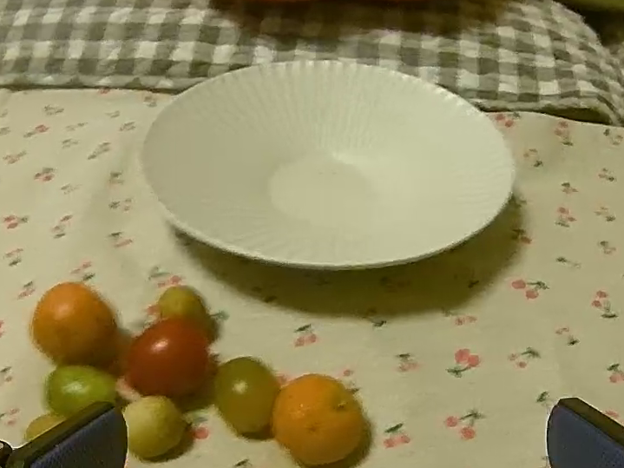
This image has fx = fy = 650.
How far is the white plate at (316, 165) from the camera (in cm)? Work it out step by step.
Actual size ≈ 21.1 cm
Opposite edges: (142, 158), (513, 171)
Size in pixels = √((513 - 142)² + (171 - 158)²) = 371 px
Depth = focal length · actual size / size in pixels = 650 · 21.1 / 371 = 37.0 cm
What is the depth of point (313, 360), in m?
0.296
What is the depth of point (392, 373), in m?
0.292
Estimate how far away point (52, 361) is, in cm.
27.1
